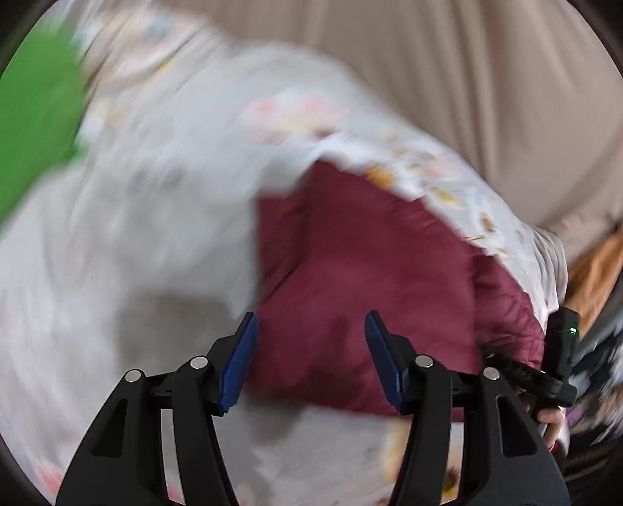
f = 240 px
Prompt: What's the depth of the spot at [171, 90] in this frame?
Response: Somewhere near 0.28 metres.

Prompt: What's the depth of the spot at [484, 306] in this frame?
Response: Somewhere near 0.25 metres.

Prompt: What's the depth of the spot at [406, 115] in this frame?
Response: Somewhere near 0.49 metres.

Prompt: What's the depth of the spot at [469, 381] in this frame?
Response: Somewhere near 0.07 metres.

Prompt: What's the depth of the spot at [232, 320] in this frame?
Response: Somewhere near 0.17 metres.

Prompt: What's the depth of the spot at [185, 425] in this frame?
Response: Somewhere near 0.05 metres.

